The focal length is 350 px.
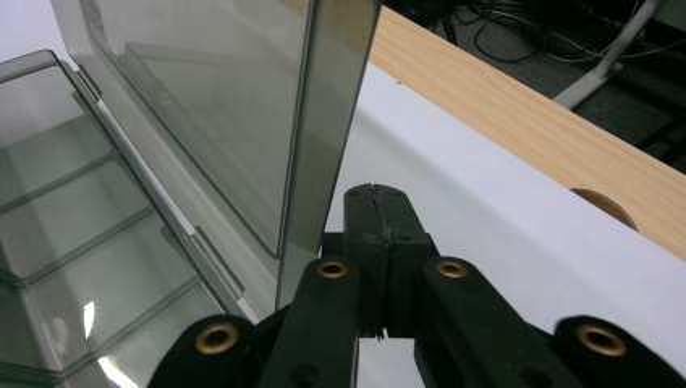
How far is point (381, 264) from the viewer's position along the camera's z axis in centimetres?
7.8

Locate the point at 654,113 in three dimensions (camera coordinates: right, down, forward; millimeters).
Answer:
(1067, -272, 1194)

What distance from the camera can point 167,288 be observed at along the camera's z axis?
0.502ft

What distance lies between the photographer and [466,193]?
0.624ft

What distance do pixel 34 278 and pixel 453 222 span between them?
7.67 inches

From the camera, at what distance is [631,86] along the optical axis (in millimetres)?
1270

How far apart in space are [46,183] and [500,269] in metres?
0.23

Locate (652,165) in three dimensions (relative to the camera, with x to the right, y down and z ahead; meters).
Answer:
(0.211, -0.019, 0.238)

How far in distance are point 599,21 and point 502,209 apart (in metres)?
1.76

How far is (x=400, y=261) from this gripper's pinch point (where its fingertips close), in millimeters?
36

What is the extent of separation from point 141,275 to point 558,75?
4.989 ft

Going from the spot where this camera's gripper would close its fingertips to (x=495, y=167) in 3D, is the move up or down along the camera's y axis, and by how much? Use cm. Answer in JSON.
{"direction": "up", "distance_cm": 2.2}

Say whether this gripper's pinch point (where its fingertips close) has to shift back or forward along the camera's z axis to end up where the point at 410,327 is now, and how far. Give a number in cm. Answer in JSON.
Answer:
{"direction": "back", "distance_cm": 3.2}

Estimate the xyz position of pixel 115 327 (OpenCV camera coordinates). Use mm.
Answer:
(-93, 55, 143)

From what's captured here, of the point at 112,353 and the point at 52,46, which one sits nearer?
the point at 112,353

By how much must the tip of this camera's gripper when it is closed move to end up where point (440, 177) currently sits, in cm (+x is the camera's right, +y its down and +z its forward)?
(4.6, -1.6, 8.4)

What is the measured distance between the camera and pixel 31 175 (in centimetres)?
18.5

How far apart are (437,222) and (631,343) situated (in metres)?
0.12

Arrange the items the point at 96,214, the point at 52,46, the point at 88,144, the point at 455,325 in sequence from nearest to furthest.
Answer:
the point at 455,325 → the point at 96,214 → the point at 88,144 → the point at 52,46

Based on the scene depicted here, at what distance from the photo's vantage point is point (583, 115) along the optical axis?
117.6 cm

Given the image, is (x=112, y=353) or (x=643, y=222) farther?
(x=643, y=222)

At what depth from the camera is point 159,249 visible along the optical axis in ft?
0.54

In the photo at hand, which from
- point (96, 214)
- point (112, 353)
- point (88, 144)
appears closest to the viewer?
point (112, 353)

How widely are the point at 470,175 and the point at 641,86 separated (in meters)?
1.53

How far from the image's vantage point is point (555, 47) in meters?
1.39

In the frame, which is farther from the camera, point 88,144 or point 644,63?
point 644,63

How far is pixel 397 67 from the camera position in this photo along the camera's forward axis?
0.950 feet
